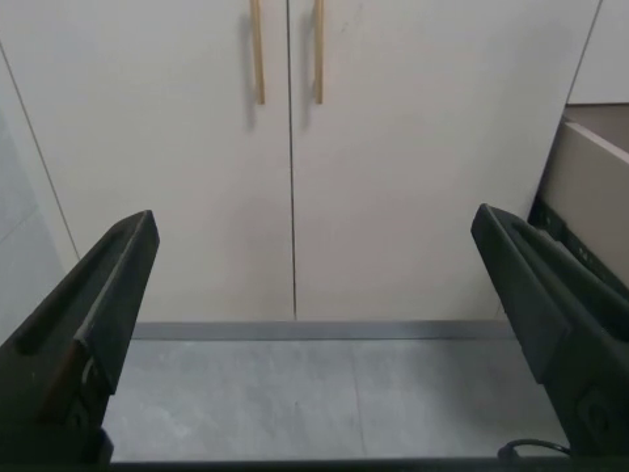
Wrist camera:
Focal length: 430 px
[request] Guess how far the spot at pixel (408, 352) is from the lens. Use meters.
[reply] 0.965 meters
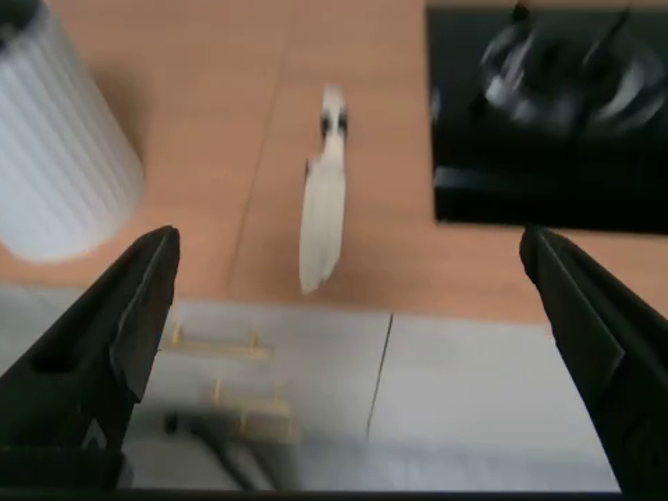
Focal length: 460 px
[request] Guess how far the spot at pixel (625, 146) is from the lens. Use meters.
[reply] 0.478 meters
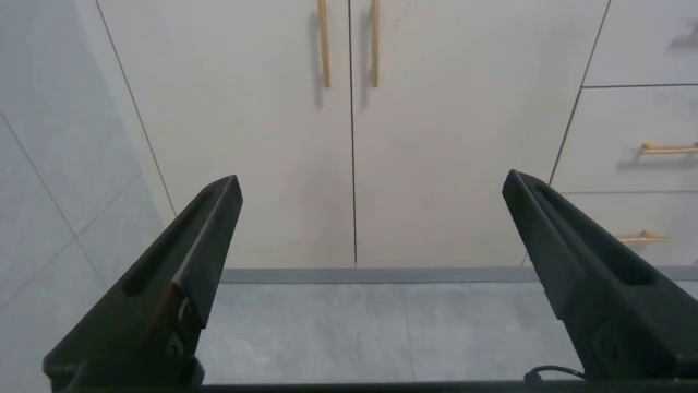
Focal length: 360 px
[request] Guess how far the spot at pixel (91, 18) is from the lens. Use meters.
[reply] 0.555 meters
